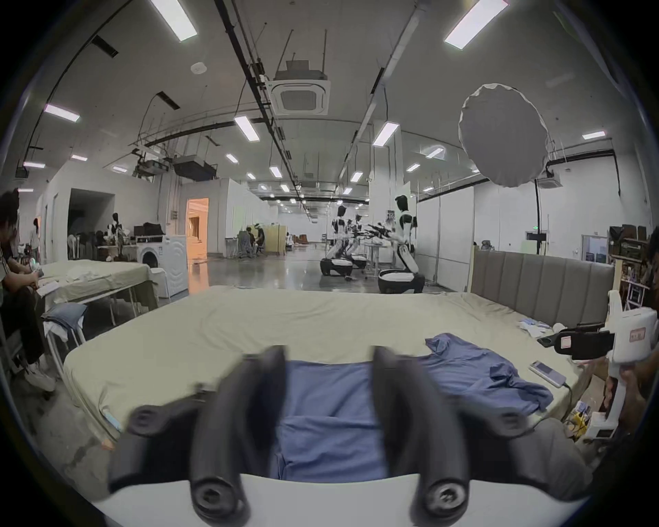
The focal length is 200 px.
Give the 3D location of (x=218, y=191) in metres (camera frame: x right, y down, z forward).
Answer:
(-4.267, -2.820, 6.376)

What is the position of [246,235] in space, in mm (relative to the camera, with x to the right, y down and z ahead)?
(-3110, -1073, 6816)

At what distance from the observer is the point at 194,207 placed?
6.51 meters

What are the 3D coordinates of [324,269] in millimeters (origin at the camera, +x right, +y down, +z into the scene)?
(-116, 116, 4242)

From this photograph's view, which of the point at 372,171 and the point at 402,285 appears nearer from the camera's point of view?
the point at 402,285

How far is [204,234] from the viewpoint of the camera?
262.84 inches

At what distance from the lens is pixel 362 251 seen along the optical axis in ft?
19.25

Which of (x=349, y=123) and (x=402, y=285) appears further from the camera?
(x=349, y=123)

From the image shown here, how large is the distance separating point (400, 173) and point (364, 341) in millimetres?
6842

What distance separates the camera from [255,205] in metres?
8.10

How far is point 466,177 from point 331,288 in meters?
9.01

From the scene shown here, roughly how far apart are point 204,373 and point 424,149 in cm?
908.2

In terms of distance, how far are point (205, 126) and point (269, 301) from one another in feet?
17.04

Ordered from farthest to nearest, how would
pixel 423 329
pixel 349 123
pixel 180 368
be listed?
1. pixel 349 123
2. pixel 423 329
3. pixel 180 368

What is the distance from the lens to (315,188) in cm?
858.8

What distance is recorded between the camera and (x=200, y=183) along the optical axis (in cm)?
624.6

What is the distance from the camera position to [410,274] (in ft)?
9.10

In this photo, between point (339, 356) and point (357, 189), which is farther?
point (357, 189)

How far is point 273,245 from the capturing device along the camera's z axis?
26.449 ft

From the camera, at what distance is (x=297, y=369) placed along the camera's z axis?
440mm

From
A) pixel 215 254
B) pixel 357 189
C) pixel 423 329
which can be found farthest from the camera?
pixel 357 189

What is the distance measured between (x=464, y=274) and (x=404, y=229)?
126.6 cm

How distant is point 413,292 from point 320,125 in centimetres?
675.0
